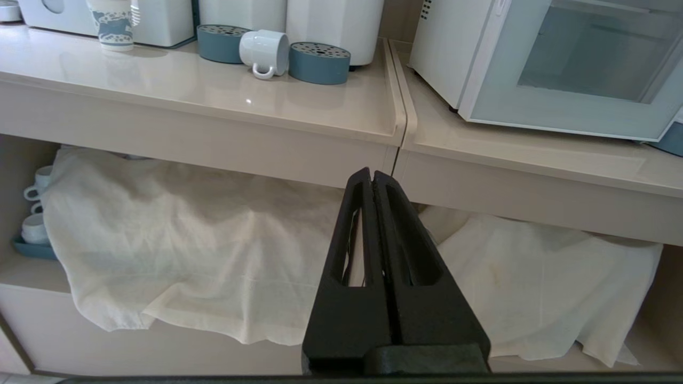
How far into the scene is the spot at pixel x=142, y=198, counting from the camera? approximately 77 centimetres
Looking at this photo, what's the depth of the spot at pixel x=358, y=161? approximately 52 centimetres
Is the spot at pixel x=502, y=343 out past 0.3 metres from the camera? yes
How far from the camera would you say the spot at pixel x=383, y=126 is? approximately 52 centimetres
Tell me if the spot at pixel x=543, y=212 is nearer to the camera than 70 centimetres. yes
